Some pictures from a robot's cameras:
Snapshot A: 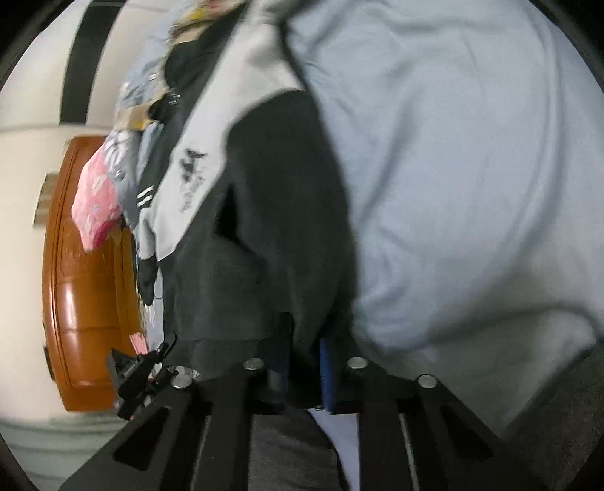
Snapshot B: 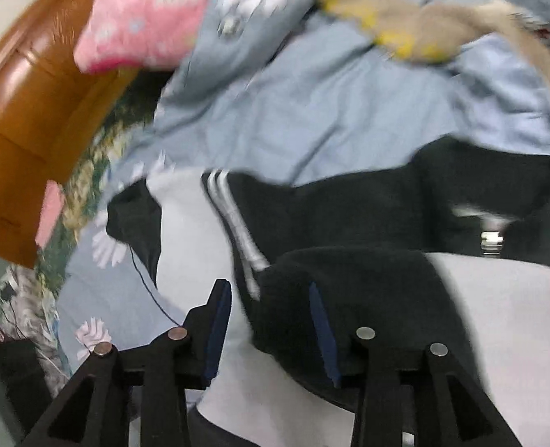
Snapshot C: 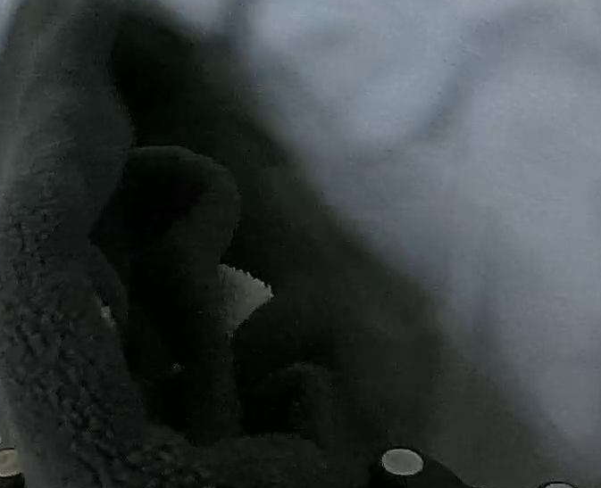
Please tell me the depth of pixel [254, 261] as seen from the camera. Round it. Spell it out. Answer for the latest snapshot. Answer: six inches
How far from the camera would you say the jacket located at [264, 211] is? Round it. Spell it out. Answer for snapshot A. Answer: five inches
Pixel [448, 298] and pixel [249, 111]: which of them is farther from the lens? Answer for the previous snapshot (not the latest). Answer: pixel [249, 111]
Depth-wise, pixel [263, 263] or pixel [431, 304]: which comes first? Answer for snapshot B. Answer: pixel [431, 304]
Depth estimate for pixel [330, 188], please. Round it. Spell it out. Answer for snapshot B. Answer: eight inches
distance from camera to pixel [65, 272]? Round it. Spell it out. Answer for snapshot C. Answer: three inches
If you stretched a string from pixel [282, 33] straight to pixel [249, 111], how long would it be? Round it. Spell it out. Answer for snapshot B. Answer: six inches
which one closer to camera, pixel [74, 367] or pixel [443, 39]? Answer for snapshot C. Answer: pixel [74, 367]
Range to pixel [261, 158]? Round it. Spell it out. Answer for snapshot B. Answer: ten inches
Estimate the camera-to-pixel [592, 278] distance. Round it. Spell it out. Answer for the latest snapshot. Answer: four inches
